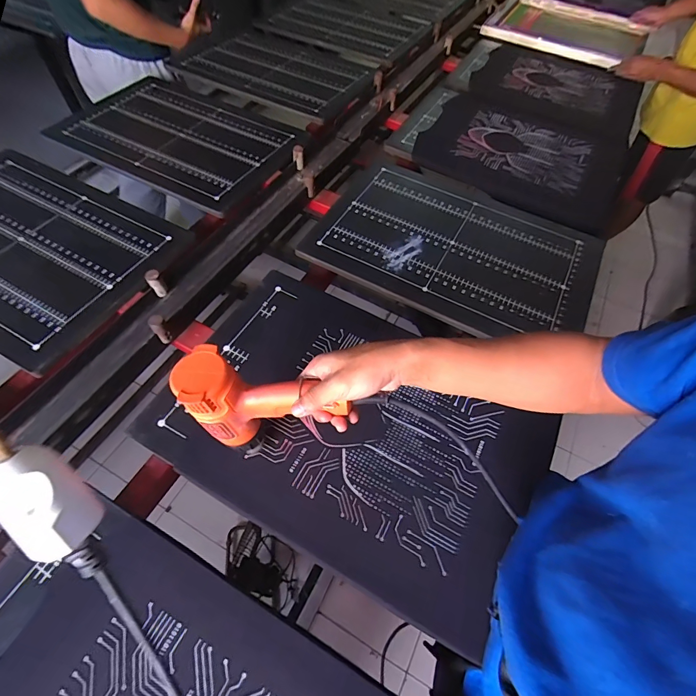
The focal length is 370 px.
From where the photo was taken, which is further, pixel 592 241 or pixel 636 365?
pixel 592 241

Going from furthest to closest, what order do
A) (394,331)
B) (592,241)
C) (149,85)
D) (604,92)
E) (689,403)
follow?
1. (604,92)
2. (149,85)
3. (592,241)
4. (394,331)
5. (689,403)

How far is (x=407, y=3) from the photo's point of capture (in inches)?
83.65

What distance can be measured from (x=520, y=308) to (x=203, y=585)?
720 mm

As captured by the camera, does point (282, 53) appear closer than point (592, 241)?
No

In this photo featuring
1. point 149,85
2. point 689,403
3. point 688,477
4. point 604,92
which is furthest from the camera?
point 604,92

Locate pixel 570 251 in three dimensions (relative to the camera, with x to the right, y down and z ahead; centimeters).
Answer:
(51.5, -22.3, 86.7)

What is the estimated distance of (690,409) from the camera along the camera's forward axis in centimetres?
27.6

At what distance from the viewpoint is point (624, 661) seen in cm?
24.0

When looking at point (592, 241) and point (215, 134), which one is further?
point (215, 134)

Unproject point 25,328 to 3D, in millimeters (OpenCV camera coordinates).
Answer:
(-583, -36, 676)

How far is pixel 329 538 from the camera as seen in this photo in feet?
1.702

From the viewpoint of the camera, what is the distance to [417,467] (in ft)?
1.888

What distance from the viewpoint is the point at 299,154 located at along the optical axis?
3.084 feet

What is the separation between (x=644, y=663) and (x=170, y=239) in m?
0.925

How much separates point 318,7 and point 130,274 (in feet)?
5.522

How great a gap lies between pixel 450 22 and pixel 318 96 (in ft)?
3.545

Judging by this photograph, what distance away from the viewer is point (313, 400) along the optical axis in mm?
374

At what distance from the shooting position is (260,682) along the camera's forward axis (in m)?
0.435

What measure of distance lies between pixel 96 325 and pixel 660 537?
83.4 centimetres

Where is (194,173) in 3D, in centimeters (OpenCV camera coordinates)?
(-39.2, -44.5, 95.4)

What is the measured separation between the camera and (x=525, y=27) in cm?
162.4

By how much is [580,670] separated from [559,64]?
1.828 meters
